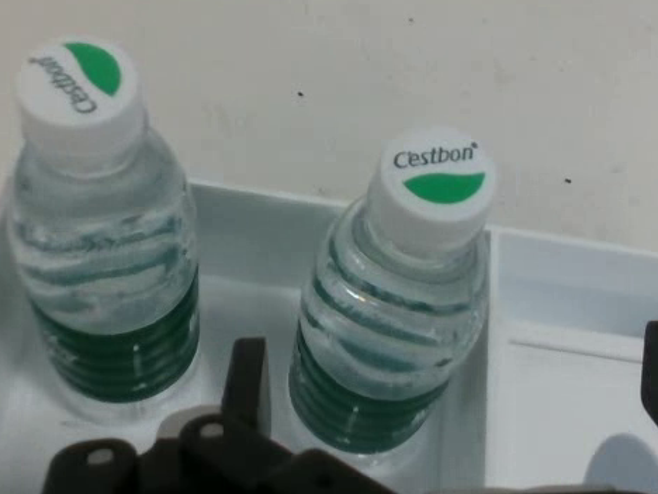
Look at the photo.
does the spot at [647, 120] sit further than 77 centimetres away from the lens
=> No
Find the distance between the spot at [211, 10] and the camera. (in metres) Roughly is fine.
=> 0.49
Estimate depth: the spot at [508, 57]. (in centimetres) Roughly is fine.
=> 50
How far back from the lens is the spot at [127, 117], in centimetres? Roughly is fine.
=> 22
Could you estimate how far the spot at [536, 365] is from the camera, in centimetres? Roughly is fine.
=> 31
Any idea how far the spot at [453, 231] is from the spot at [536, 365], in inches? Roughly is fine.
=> 5
